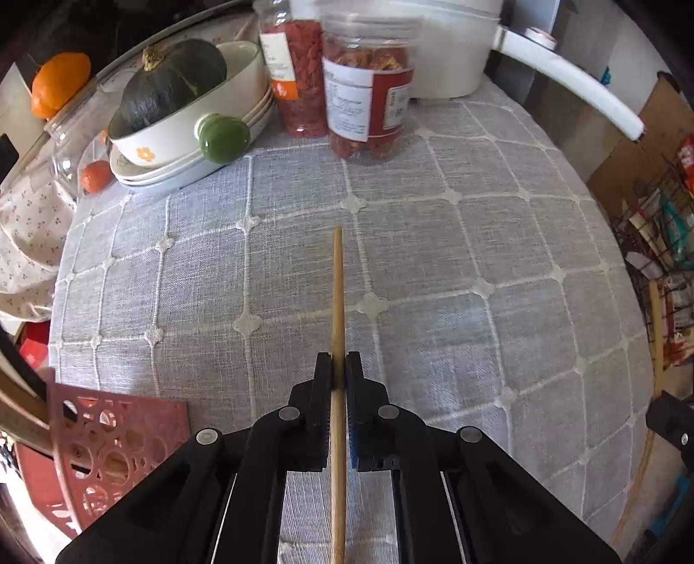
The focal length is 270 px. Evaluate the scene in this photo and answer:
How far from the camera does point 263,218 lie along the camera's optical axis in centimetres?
17.4

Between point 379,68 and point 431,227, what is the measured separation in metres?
0.11

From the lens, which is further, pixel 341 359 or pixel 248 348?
pixel 248 348

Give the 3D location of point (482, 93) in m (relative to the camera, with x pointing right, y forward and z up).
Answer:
(0.180, 0.228, 0.250)

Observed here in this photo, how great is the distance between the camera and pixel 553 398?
0.12 meters

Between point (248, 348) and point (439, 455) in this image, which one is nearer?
point (439, 455)

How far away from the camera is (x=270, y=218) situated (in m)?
0.17

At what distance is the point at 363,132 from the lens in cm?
15.8

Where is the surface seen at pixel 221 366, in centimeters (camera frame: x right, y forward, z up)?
(-6.9, 14.2, -4.3)

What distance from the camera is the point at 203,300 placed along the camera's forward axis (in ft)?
0.51

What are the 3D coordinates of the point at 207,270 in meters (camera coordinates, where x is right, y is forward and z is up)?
(-0.089, 0.163, 0.015)

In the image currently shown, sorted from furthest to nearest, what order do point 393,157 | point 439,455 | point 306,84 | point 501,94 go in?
1. point 501,94
2. point 393,157
3. point 306,84
4. point 439,455

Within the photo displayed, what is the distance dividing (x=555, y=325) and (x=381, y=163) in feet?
0.58

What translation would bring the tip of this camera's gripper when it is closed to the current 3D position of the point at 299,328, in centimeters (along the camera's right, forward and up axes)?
(-2.3, 1.8, 1.5)

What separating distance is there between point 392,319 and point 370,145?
124mm

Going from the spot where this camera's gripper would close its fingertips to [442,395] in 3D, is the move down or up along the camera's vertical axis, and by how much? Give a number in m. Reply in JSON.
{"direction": "down", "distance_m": 0.022}

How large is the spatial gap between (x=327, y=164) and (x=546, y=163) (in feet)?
0.74

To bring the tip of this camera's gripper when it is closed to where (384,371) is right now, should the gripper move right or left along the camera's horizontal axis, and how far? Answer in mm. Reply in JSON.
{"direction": "right", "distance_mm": 25}

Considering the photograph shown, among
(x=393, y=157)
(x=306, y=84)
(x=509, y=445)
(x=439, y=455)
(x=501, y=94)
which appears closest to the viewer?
(x=439, y=455)

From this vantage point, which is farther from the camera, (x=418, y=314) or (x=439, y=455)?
(x=418, y=314)

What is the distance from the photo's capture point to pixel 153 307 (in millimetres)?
155

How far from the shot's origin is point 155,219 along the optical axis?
17.9 centimetres

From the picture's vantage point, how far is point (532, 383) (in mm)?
128

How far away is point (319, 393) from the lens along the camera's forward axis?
9.0 centimetres

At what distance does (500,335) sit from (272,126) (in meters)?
0.25

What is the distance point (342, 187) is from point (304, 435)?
0.16 metres

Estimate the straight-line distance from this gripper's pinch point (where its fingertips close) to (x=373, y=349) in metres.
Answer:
0.02
